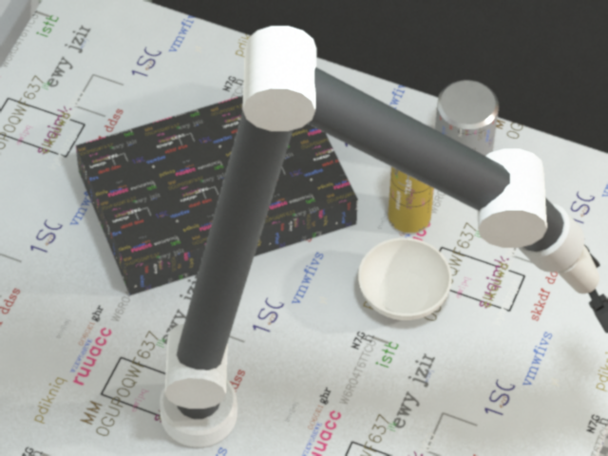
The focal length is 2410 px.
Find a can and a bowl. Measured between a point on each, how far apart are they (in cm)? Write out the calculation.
Can: at (468, 115), depth ~ 289.1 cm
Bowl: at (405, 278), depth ~ 288.4 cm
Difference across the image ~ 21.1 cm
Depth difference = 289.1 - 288.4 = 0.7 cm
Total distance = sqrt(difference across the image**2 + depth difference**2) = sqrt(21.1**2 + 0.7**2) = 21.1 cm
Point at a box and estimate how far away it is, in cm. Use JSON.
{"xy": [180, 184], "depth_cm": 289.5}
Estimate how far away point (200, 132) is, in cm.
294.0
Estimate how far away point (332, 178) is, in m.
2.903
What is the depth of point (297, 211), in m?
2.875
